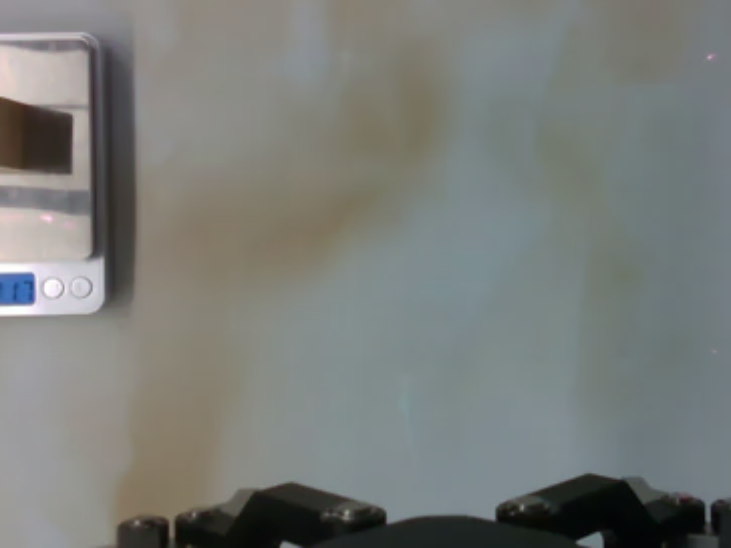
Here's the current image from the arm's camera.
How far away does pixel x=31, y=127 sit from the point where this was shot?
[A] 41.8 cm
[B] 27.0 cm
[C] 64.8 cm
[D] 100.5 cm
A

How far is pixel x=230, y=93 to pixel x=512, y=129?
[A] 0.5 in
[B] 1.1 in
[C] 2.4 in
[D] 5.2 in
D

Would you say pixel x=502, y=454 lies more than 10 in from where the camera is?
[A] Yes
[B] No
A

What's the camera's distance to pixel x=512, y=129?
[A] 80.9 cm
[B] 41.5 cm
B

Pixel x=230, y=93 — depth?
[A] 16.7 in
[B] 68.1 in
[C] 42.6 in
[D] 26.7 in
A

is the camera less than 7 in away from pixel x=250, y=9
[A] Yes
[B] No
B

